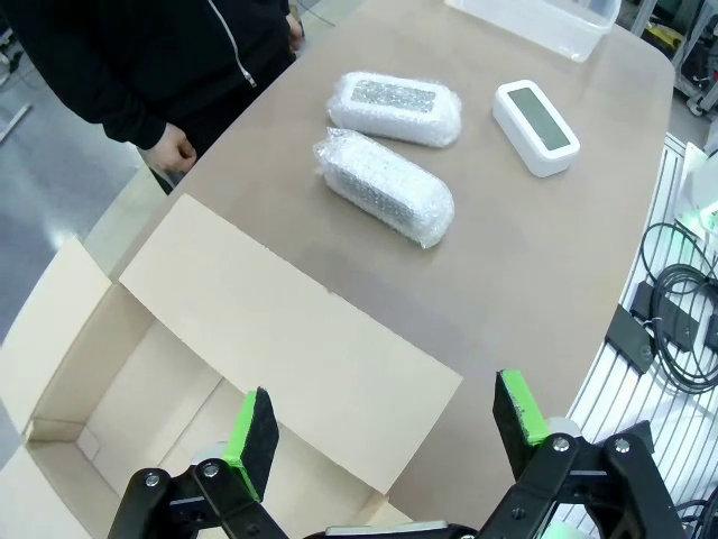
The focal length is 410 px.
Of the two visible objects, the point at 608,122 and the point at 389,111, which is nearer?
the point at 389,111

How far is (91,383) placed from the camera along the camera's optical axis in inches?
16.53

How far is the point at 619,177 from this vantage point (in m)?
0.497

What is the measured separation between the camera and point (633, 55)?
1.909ft

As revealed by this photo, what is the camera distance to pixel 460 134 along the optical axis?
1.756ft

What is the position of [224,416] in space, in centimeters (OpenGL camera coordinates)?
(-15.4, -16.4, -43.4)

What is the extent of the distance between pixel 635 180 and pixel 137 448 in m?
0.782

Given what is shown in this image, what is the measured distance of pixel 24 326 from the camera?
37.9 cm

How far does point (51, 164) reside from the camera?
178.6 cm

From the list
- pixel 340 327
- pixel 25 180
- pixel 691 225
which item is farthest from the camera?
pixel 25 180

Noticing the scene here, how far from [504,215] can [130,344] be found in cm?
50.4

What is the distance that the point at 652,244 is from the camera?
60.8 centimetres

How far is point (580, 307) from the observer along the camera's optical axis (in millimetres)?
445

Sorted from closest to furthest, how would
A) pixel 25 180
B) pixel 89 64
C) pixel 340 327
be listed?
pixel 340 327, pixel 89 64, pixel 25 180

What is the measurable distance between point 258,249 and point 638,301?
60.4cm

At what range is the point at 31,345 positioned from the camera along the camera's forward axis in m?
0.370

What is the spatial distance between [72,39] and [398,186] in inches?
20.14

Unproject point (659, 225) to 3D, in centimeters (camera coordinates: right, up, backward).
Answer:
(57.1, 9.3, -61.6)

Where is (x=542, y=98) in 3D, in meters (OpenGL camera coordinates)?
(0.259, 0.247, -0.493)

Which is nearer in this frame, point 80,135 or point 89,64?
point 89,64

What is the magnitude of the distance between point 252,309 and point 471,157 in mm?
352

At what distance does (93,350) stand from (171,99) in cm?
42.8

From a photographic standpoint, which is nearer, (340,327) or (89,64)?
(340,327)
